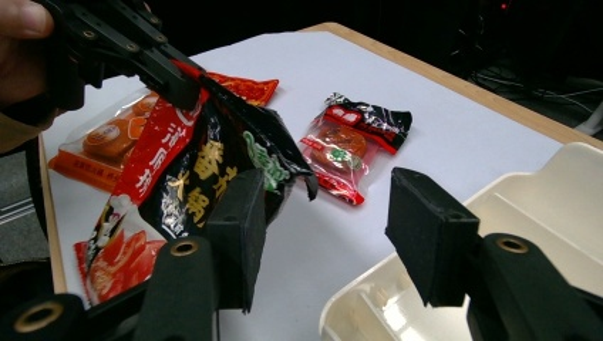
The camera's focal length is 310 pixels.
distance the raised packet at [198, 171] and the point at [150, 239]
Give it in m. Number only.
0.054
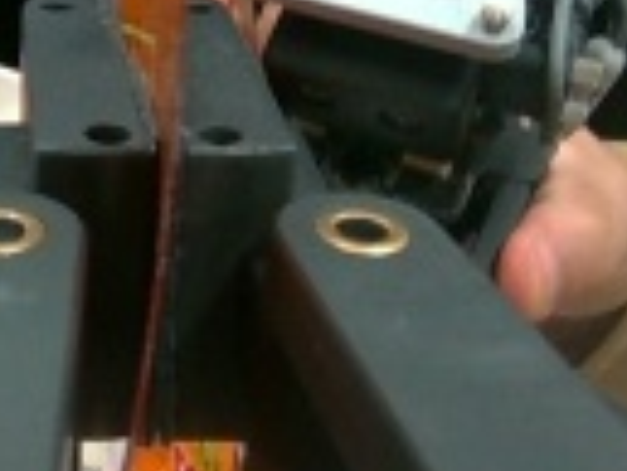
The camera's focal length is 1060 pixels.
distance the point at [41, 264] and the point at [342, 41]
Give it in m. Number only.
0.166
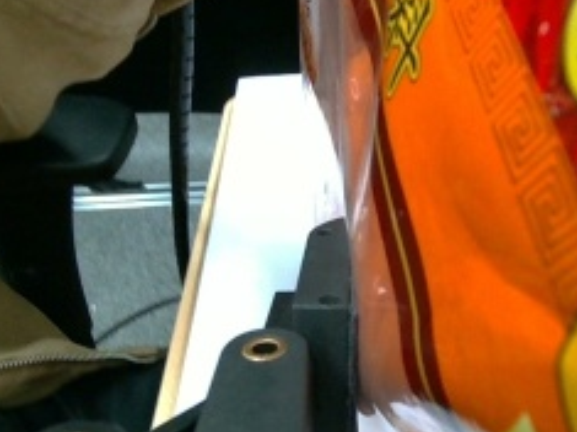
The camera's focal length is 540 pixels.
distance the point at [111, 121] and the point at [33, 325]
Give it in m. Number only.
0.179
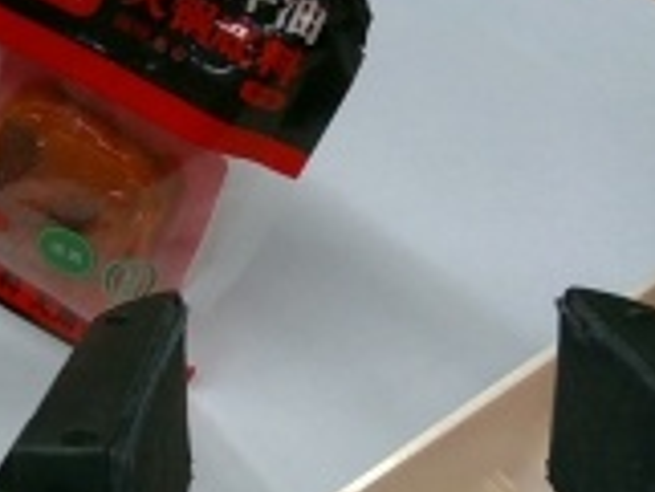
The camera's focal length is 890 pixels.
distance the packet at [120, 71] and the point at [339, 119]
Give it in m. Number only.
0.171
